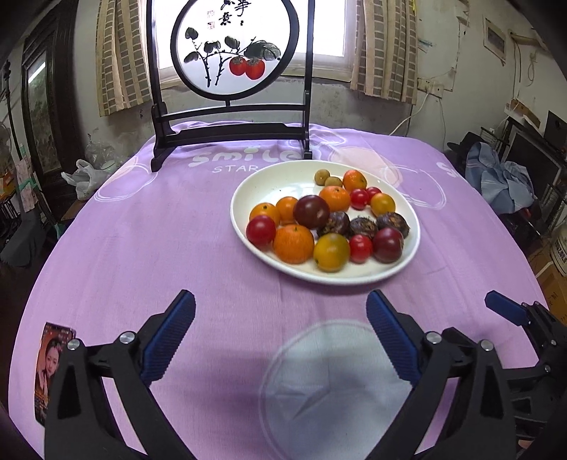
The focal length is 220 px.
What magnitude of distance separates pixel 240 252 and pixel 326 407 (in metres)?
0.19

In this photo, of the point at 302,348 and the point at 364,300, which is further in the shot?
the point at 364,300

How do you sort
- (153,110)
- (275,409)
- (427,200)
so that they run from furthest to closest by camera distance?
(153,110), (427,200), (275,409)

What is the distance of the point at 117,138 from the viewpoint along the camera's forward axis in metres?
0.97

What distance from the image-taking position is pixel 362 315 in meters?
0.20

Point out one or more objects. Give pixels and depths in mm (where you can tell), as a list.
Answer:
- white plate [413, 247]: 220 mm
- fruits [312, 212]: 233 mm
- purple worktop [159, 230]: 280 mm
- curtained window [329, 28]

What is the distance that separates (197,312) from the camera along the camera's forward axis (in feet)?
0.66

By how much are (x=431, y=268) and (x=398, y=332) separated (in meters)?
0.23

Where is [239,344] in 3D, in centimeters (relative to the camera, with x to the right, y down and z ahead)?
(-3.8, 10.3, 17.9)

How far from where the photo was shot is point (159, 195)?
0.34 metres

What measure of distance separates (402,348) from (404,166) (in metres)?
0.46

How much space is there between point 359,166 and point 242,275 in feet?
1.07

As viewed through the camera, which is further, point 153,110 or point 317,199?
point 153,110

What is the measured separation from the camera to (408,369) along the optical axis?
0.198 feet

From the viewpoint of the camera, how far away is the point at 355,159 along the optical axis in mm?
426

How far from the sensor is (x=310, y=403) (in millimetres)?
140

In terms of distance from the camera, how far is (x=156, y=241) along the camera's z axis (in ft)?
0.87

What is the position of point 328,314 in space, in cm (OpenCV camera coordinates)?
(4.8, 8.1, 20.2)
